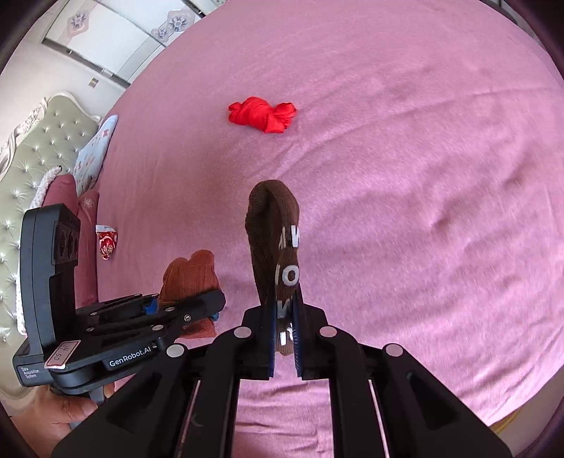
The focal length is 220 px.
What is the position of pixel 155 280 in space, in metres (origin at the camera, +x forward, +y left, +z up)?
(0.340, 0.227, -0.080)

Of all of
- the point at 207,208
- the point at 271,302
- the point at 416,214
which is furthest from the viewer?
the point at 207,208

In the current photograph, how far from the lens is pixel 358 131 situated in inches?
8.16

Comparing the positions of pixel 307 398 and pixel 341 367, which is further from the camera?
pixel 307 398

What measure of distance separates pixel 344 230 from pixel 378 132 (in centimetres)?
11.5

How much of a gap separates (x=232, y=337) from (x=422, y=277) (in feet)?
0.533

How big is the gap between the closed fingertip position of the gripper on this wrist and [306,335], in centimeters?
5.3

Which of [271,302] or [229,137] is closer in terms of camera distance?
[271,302]

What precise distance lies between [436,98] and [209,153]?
1.110 ft

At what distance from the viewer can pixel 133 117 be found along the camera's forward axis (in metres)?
0.633

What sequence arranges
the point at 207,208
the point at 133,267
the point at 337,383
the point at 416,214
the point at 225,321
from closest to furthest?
1. the point at 337,383
2. the point at 416,214
3. the point at 225,321
4. the point at 207,208
5. the point at 133,267

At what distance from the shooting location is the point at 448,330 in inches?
5.19

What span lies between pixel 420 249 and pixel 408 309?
0.173 feet

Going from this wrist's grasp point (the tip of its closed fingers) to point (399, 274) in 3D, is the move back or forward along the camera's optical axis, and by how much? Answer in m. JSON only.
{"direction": "forward", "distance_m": 0.038}

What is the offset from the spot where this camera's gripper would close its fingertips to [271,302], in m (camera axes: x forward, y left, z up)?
(-0.031, 0.006, 0.005)

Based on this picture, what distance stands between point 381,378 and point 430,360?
136mm

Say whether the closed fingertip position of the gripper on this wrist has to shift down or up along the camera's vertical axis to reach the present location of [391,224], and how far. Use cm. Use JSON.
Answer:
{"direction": "up", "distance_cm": 4.8}

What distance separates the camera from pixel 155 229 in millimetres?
367

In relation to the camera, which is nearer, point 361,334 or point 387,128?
point 361,334

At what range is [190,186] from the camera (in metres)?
0.332

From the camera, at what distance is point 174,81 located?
0.503 m

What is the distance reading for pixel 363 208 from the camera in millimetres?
195

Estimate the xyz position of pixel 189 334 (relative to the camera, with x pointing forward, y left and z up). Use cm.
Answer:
(13.4, 6.6, -7.0)

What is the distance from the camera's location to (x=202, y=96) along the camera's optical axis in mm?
379

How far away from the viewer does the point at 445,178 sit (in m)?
0.159

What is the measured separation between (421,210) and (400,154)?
62 millimetres

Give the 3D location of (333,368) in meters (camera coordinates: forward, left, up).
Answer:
(0.061, -0.017, -0.044)
